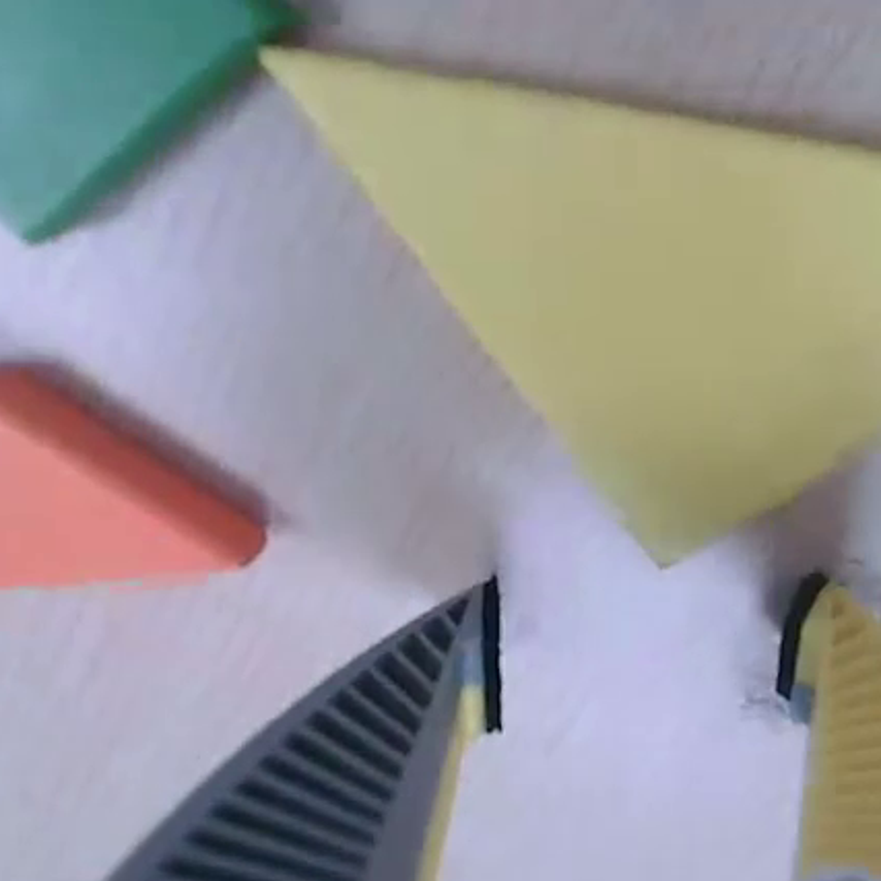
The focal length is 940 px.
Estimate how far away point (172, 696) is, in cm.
13.5
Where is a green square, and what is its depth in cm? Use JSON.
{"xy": [46, 93], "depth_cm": 9.5}
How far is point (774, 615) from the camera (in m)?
0.13
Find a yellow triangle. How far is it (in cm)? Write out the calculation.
Location: (721, 302)
Opposite edges: (667, 560), (744, 130)
Size in pixels = sqrt((744 - 667)^2 + (560 - 130)^2) = 437 px
Physical size ≈ 5.1 cm
Depth = focal length * physical size / size in pixels = 940 * 5.1 / 437 = 11.0 cm
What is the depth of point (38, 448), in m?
0.11
